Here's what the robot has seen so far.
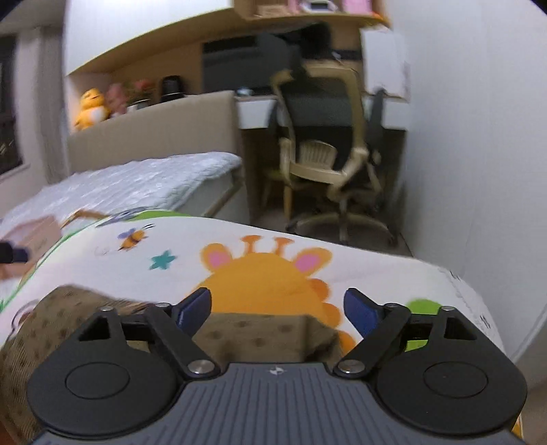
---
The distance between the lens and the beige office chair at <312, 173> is 1.083 m.
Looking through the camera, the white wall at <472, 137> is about 0.595 m away.
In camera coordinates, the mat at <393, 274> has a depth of 0.286 m.
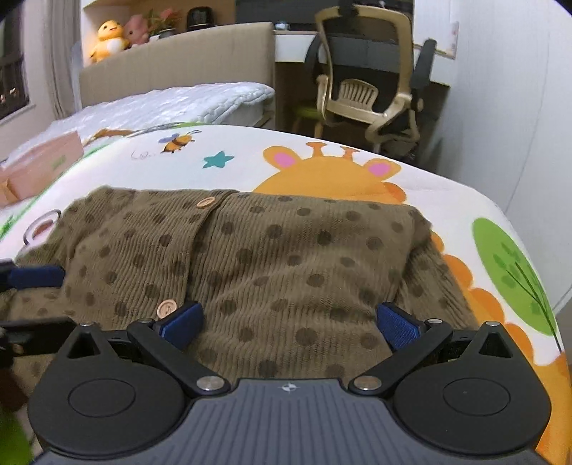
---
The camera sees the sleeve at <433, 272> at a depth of 0.179 m.
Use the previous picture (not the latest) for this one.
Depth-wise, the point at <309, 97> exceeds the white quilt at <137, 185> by 0.273 m.
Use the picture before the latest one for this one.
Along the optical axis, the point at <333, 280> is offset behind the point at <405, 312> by 0.198 m.
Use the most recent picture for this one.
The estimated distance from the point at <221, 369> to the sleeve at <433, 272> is 0.158 m.
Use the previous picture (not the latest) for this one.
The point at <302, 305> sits 0.254 m from the camera.
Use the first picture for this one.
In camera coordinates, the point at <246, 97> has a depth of 1.238 m.
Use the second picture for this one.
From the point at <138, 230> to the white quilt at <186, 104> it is 0.769 m.
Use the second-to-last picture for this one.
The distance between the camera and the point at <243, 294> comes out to 0.275 m.
